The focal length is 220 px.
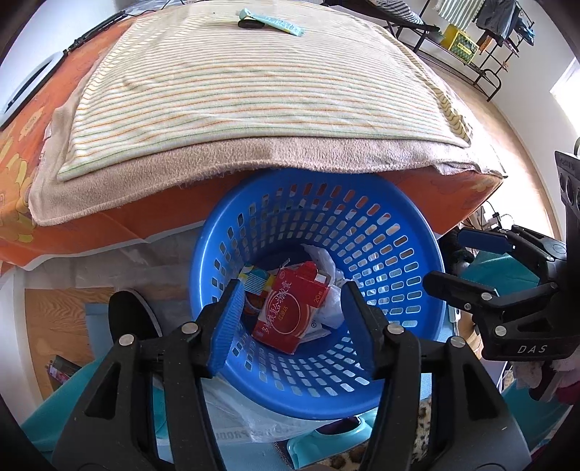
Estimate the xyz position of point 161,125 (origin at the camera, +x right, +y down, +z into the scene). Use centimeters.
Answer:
(-9.7, -7.7, 13.5)

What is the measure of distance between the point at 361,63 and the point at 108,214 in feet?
1.172

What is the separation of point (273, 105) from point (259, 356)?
0.904 ft

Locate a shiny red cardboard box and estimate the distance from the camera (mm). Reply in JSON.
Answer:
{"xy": [290, 311], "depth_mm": 332}

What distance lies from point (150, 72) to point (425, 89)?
0.370 meters

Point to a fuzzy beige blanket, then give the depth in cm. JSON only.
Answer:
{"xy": [145, 174], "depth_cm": 12.6}

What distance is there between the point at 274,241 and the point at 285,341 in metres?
0.170

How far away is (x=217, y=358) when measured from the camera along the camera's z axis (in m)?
0.070

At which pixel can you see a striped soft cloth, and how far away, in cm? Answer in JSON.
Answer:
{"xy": [253, 90], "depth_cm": 16.5}

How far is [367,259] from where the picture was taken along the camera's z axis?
329 millimetres

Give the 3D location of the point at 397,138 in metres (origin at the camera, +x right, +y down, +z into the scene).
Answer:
(0.100, -0.085, 0.183)

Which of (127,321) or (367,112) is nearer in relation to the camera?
(367,112)

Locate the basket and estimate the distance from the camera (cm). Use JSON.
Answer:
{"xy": [319, 232], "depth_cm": 36.4}

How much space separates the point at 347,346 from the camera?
0.297 metres

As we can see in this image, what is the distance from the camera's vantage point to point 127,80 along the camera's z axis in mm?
145

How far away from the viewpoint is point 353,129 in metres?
0.168

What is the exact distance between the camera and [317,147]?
156 millimetres

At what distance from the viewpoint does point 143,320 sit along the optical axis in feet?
1.044

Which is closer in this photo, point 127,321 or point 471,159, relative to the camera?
point 471,159

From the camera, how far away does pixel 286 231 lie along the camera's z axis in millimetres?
360

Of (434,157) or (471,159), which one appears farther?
(471,159)
